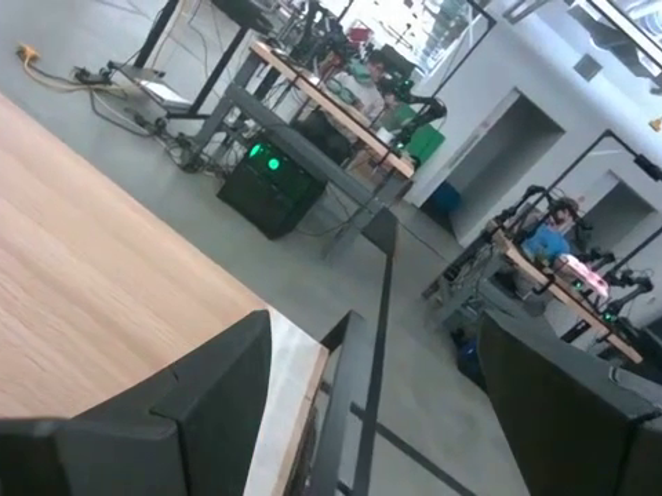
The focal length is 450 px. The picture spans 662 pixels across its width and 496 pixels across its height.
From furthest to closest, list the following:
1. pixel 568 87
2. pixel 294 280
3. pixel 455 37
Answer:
pixel 568 87 > pixel 455 37 > pixel 294 280

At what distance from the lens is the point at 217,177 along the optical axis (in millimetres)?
2906

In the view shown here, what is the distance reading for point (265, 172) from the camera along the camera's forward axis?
8.773 ft

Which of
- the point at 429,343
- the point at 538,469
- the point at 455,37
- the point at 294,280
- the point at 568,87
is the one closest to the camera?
the point at 538,469

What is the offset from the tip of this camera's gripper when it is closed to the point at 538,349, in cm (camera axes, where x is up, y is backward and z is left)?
(0.0, 2.7, -2.7)

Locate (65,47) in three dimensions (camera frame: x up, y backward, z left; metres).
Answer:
(1.305, -2.902, 1.726)

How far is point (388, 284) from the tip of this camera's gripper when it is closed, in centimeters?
336.1

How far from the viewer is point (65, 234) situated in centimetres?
21.0

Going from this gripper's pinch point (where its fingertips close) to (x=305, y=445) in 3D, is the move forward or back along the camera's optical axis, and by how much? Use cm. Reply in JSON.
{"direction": "forward", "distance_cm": 9.4}

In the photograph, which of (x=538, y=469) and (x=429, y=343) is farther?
(x=429, y=343)

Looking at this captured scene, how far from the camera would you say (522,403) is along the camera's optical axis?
85 millimetres

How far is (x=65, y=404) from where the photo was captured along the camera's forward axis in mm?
149

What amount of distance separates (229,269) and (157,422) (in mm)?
2199

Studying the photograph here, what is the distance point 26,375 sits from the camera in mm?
148

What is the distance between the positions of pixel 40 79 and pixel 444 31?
2.842 m

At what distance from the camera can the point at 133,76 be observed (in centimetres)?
296.8

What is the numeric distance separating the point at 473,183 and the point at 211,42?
333.5 cm

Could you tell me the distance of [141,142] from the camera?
8.595 feet

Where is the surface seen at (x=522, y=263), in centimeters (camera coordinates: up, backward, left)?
(-10.4, -291.7, -125.2)

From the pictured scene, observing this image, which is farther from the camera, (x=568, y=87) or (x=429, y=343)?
(x=568, y=87)

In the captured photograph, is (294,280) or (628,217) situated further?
(628,217)

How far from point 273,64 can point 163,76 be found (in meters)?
1.162

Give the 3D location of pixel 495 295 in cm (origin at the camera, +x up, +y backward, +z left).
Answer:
(-33.0, -308.5, -114.2)

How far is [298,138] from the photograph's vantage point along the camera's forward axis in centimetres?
274.0

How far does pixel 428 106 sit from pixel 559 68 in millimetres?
2546

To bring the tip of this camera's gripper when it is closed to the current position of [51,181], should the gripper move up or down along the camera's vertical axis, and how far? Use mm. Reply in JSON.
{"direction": "up", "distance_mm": 54}

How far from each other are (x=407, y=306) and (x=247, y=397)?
10.900ft
